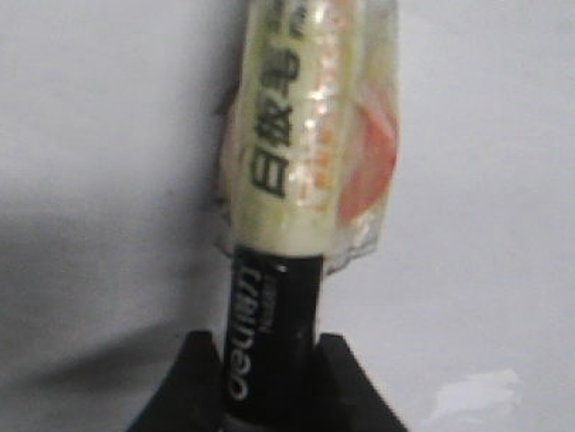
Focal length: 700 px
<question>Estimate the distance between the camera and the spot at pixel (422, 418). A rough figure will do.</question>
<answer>162 mm</answer>
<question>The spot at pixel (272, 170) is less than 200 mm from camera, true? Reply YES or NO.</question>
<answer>YES</answer>
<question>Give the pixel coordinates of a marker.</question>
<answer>(295, 201)</answer>
